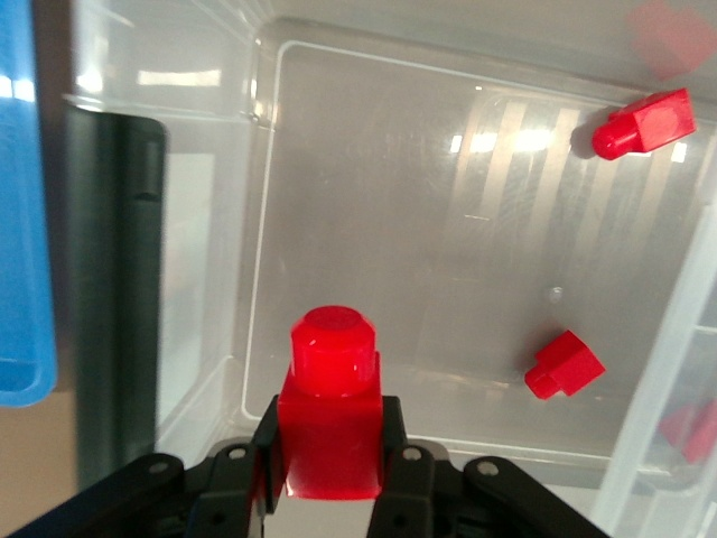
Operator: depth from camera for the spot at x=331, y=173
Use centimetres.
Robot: approx. 32.6 centimetres
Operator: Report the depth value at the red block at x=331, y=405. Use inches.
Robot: approx. 5.1 inches
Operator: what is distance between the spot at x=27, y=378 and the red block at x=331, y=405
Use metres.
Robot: approx. 0.349 metres
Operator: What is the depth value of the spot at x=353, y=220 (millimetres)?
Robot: approx. 336 millimetres
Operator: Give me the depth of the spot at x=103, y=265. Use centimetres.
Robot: approx. 16.9 centimetres
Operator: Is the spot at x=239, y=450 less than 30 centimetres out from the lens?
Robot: yes
